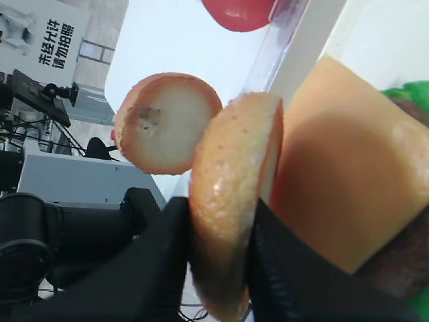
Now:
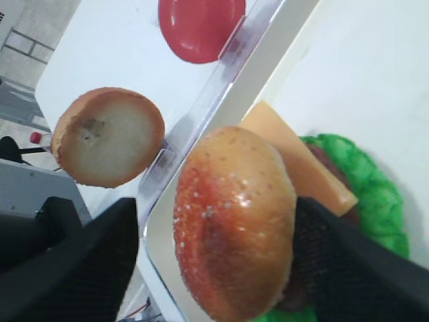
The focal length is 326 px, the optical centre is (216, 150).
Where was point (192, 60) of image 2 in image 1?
[240, 29]
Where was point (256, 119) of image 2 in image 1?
[319, 78]
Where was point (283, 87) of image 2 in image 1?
[350, 36]
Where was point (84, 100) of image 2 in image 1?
[137, 91]
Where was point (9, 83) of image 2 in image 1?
[85, 89]
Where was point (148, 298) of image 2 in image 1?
hidden
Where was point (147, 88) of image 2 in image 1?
[201, 69]
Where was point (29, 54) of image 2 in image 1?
[101, 60]
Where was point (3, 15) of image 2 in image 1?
[72, 28]
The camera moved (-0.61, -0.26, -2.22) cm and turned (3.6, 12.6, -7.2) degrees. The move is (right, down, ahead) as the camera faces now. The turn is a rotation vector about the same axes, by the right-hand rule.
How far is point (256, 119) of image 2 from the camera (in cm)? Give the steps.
In image 1: (319, 78)
Lens distortion: small
Without the rotation = (319, 78) rotated by (-3.6, -12.6, 7.2) degrees = (250, 110)
Disparity in y = 110 − 119 = -9 px, too small to triangulate
Depth ≈ 20.4 cm
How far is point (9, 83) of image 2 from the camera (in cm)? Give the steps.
In image 1: (85, 89)
Lens distortion: small
Without the rotation = (85, 89) rotated by (-3.6, -12.6, 7.2) degrees = (3, 82)
Disparity in x = 3 − 9 = -6 px, too small to triangulate
Depth ≈ 112.6 cm
